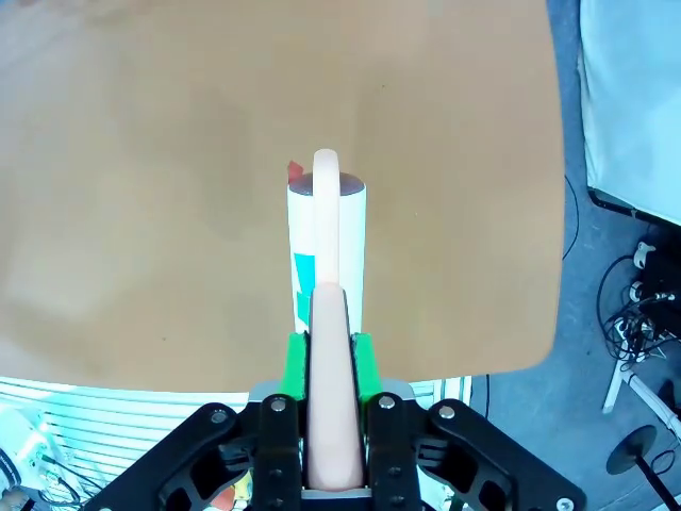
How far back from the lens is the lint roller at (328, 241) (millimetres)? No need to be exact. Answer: 172 mm
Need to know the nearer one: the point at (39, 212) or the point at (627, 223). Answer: The point at (39, 212)
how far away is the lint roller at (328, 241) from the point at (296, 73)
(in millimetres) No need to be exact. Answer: 251 mm
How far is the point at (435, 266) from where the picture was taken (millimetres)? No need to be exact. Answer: 397 mm
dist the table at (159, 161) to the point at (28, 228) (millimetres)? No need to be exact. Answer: 236 mm
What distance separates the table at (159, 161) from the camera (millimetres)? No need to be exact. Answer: 371 mm
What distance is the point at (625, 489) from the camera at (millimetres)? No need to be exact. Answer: 1476 mm
